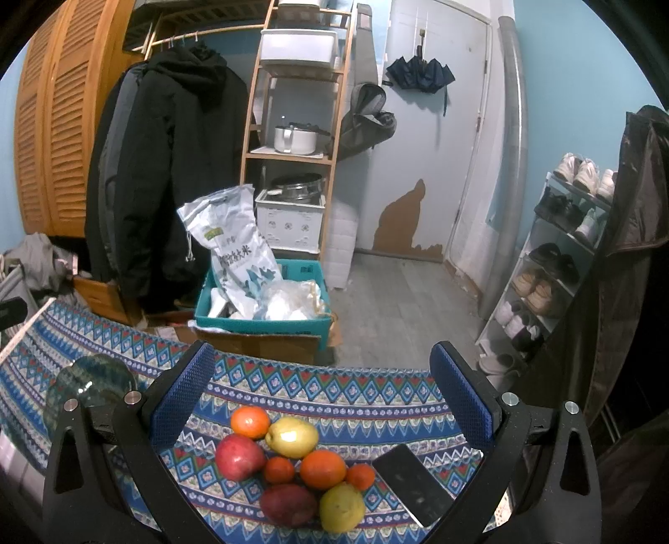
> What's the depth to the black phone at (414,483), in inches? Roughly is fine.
11
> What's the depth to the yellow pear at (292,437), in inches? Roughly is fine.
12
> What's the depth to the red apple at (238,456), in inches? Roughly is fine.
10
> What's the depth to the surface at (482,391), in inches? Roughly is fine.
3
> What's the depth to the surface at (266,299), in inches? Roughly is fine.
26
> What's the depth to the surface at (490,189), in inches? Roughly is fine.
53
